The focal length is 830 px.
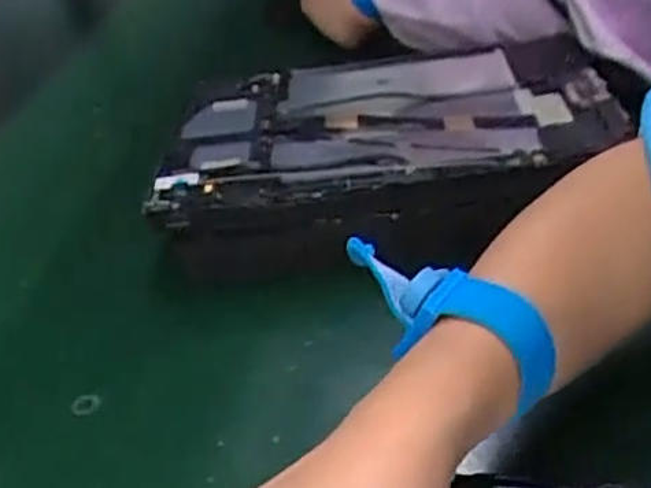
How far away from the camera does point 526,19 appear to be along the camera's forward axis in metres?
0.506

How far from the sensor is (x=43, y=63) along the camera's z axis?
1158 mm

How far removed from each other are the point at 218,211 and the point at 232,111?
0.311 ft

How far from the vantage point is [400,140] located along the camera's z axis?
431mm

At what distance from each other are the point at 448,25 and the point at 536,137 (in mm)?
153

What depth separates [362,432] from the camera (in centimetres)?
22.5

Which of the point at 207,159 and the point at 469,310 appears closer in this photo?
the point at 469,310

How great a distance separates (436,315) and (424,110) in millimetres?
225

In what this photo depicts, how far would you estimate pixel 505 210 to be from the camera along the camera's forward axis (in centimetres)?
39.2

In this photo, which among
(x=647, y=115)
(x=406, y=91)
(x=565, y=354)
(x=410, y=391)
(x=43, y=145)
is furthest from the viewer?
(x=43, y=145)

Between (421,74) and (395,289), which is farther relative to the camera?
(421,74)

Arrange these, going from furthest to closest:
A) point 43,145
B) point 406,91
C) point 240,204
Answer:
point 43,145 → point 406,91 → point 240,204

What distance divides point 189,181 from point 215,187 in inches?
0.72

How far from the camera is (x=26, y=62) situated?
1.115 meters

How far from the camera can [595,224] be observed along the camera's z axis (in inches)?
10.86

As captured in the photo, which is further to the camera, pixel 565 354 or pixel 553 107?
pixel 553 107

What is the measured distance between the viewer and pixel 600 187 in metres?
0.291

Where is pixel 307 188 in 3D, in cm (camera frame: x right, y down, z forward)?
(-0.9, -2.7, 40.2)

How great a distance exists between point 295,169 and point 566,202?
0.162 meters

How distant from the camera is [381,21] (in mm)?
597

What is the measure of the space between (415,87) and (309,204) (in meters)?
0.121

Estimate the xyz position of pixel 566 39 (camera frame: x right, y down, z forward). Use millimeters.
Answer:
(141, -120, 482)

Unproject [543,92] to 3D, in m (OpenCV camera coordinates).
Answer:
(0.118, -0.082, 0.447)
